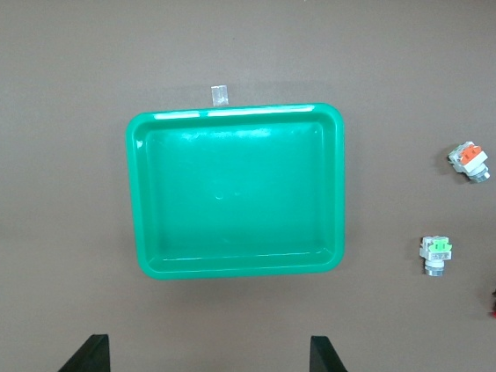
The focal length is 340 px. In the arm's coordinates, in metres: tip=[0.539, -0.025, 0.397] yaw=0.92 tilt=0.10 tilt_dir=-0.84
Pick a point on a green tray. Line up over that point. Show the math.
Green tray: pixel (237, 114)
Going straight down, the gripper lands at: (230, 207)
Gap right in the image ≈ 0.015 m
Gap up in the image ≈ 0.144 m
Image right, in the arm's axes = (cos(yaw), sin(yaw)) = (cos(0.92), sin(0.92)) = (0.606, 0.796)
Image up, in the arm's axes = (-sin(yaw), cos(yaw)) = (-0.796, 0.606)
Move = gap right × image right + gap up × image up = 0.015 × (0.606, 0.796) + 0.144 × (-0.796, 0.606) = (-0.106, 0.099) m
Goal = tip + move = (0.539, -0.025) + (-0.106, 0.099) = (0.433, 0.074) m
Distance to move = √((-0.106)² + 0.099²) = 0.145 m
Lined up already (within 0.02 m)? 0.145 ≥ 0.02, so no
